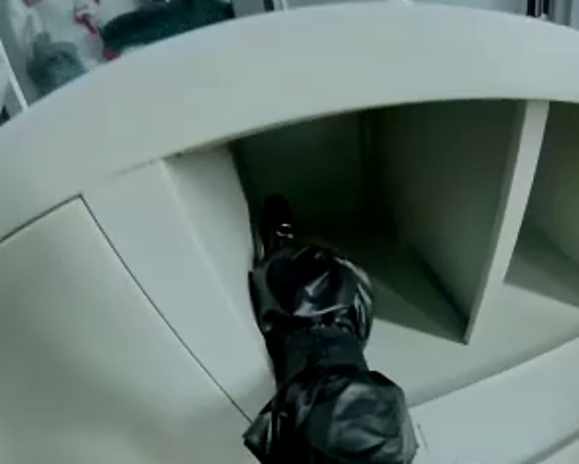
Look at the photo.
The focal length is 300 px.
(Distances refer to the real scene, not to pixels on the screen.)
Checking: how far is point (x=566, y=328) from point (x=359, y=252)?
302 mm.

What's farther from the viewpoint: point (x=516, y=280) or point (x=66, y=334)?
Point (x=516, y=280).

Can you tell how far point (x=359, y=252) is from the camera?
447 mm.

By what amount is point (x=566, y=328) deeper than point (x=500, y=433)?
62 mm.

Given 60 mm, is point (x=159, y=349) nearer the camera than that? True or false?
False.

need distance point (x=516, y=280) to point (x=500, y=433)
218 mm.

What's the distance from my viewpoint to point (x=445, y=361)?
259 mm.

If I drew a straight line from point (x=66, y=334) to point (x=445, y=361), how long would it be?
310 mm.

